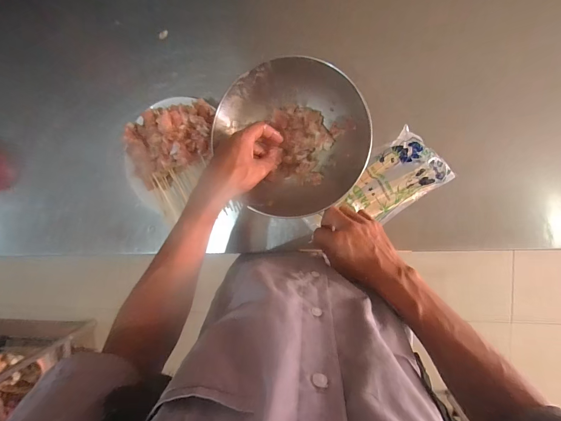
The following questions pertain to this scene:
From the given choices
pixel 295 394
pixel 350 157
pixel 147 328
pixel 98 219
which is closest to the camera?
pixel 295 394

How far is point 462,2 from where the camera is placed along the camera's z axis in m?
0.790

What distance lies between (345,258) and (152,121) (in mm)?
367

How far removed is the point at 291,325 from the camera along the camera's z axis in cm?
27.7

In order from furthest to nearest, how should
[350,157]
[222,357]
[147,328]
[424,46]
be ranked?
[424,46] > [350,157] > [147,328] > [222,357]

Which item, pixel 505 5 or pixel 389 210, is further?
pixel 505 5

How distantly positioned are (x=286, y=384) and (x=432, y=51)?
1.015 metres

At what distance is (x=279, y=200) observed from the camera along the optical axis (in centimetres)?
50.1

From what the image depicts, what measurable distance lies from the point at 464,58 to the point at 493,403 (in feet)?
2.809

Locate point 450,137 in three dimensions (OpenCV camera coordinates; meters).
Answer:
(0.531, -0.228, 0.927)

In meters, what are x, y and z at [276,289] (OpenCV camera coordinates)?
(-0.005, 0.090, 0.338)

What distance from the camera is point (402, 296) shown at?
0.377 m

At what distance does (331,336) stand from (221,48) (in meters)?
0.682

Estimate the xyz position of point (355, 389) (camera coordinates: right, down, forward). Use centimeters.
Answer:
(5.5, 13.1, 21.7)

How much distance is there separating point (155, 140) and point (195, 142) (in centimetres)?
6.3

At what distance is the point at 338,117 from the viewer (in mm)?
498

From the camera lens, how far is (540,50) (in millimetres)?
691

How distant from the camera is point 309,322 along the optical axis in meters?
0.302

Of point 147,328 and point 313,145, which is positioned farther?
point 313,145

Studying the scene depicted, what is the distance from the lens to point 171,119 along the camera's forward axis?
1.549 feet

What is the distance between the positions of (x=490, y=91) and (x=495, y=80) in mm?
28

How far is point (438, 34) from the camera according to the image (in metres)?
0.859
